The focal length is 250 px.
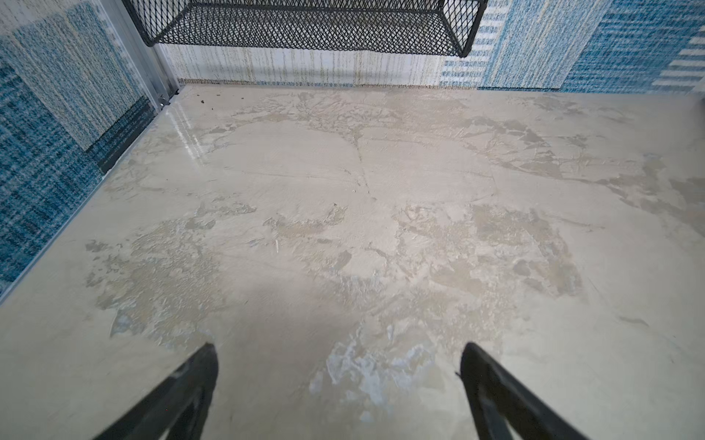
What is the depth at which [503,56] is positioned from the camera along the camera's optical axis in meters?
0.37

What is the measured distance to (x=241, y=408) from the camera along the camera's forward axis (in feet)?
0.46

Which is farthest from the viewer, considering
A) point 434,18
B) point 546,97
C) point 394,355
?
point 546,97

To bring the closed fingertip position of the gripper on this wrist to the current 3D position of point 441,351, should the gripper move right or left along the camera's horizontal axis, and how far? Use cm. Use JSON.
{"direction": "right", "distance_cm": 6.7}

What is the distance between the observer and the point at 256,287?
0.18 metres

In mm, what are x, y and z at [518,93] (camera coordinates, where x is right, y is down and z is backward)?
(267, -164, -364)

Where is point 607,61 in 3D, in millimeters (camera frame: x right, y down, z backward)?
(404, -212, -370)

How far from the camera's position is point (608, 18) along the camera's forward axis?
33.4cm

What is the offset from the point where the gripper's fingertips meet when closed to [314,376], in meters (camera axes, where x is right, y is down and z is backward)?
(-0.013, 0.042, -0.055)

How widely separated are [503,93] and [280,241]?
0.38m

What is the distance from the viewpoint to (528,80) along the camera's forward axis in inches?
15.38

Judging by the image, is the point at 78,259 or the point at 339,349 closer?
the point at 339,349

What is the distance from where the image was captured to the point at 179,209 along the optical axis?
22.6cm

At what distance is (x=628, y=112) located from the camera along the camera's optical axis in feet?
1.10

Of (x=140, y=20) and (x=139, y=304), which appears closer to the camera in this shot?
(x=139, y=304)

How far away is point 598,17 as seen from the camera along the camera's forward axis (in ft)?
1.09

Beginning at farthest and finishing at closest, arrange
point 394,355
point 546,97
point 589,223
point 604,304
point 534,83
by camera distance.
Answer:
point 534,83 → point 546,97 → point 589,223 → point 604,304 → point 394,355

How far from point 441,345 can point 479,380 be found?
0.278 feet

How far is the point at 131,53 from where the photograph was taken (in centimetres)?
34.7

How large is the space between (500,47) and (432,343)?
1.328 ft

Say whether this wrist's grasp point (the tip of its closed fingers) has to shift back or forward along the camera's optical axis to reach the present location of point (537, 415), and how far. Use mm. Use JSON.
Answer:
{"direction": "back", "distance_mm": 33}

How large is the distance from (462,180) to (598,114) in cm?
25.3

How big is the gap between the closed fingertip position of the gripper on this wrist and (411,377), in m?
0.08

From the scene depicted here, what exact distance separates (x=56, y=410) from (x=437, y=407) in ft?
0.70

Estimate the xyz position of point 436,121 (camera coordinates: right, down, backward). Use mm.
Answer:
(127, -110, -319)

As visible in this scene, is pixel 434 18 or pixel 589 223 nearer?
pixel 589 223

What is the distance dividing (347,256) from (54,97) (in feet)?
1.13
